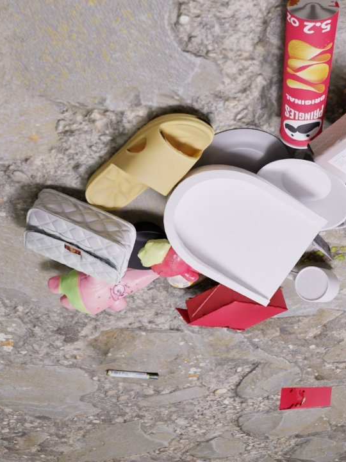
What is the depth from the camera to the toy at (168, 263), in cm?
110.1
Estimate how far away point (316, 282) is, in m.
1.230
